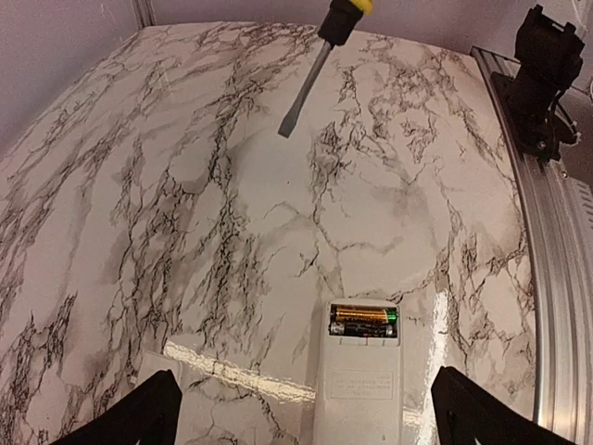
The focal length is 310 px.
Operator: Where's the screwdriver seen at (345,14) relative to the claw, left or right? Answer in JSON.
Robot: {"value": "right"}
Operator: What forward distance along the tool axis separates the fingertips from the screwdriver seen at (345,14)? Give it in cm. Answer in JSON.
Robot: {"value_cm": 6.9}
